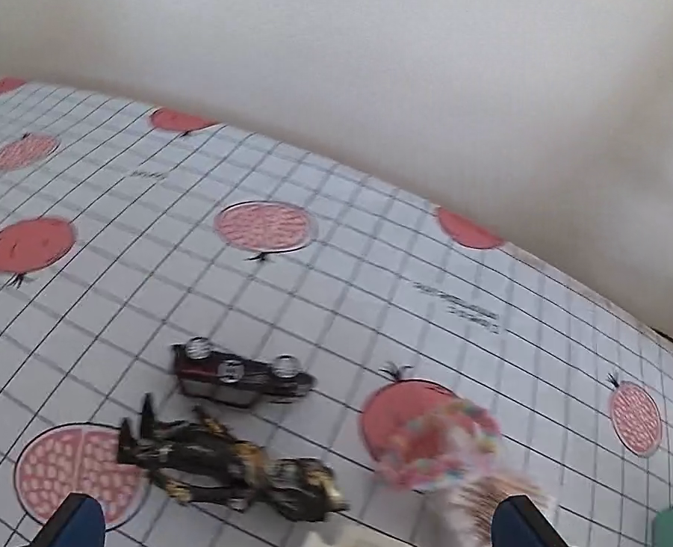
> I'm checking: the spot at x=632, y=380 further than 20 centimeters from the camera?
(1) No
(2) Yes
2
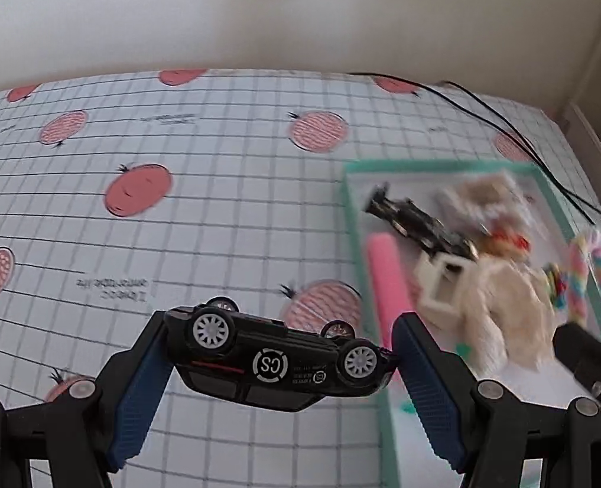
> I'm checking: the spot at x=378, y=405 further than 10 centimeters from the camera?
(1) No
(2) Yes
2
